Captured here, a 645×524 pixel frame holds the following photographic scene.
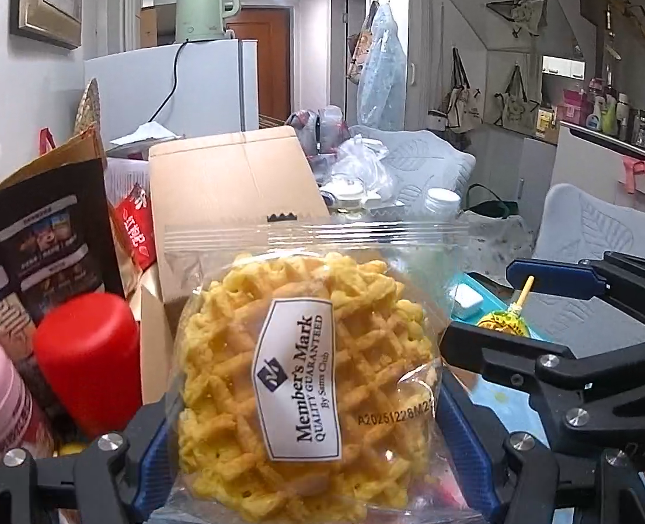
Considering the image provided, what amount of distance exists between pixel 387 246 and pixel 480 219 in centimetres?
183.5

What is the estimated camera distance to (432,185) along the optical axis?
780 mm

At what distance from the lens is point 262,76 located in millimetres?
3574

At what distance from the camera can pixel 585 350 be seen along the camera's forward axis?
0.48 m

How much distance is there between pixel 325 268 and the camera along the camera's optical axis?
10.0 centimetres

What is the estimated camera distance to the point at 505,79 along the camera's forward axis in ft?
6.74

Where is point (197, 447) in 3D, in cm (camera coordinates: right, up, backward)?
(-3.1, -4.6, -7.6)

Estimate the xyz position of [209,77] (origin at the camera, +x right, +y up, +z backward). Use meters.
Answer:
(-0.316, 0.526, -0.884)

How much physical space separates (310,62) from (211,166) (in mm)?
3336

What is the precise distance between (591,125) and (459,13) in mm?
1072

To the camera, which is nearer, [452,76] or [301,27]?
[452,76]

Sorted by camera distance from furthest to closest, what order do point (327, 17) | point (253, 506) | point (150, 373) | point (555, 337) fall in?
1. point (327, 17)
2. point (555, 337)
3. point (150, 373)
4. point (253, 506)

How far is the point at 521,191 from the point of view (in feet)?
6.43

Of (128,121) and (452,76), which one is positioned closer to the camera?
(128,121)

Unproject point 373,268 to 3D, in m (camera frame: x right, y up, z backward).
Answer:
(0.016, -0.002, -0.108)

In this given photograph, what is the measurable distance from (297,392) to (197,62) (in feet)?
3.37

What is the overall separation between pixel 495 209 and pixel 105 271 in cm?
204.7

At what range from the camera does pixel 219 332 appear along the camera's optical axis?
85 mm

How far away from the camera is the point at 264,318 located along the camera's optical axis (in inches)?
3.40

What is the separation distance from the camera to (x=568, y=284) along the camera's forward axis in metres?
0.16

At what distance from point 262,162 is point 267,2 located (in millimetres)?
3681

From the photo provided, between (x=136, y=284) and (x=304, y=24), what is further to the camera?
(x=304, y=24)

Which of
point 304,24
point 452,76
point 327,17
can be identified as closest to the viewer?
point 452,76
